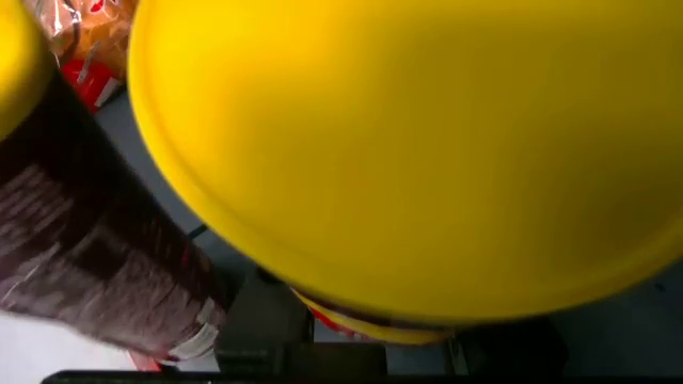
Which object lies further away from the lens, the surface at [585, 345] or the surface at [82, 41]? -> That would be the surface at [82, 41].
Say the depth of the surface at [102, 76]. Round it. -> The camera is 32 cm from the surface at [102, 76].
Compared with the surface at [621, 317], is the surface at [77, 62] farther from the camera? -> yes
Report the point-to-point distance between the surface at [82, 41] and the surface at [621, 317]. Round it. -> About 48 cm.
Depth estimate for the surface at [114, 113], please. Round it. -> I'd say 33 cm.
